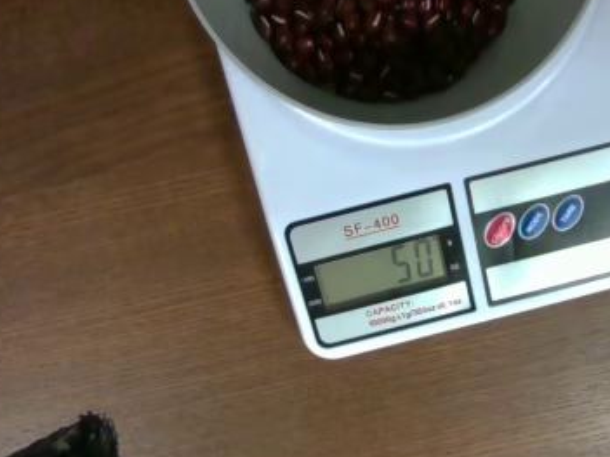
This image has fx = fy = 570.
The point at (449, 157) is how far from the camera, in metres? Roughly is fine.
0.22 metres.
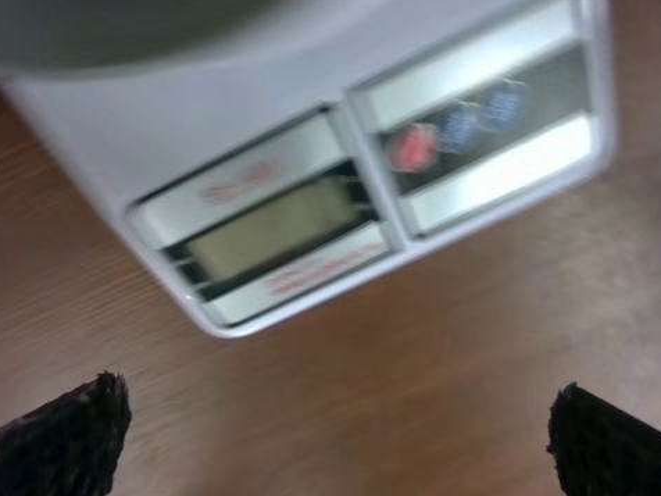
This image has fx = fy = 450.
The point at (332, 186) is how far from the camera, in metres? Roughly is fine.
0.14 metres.
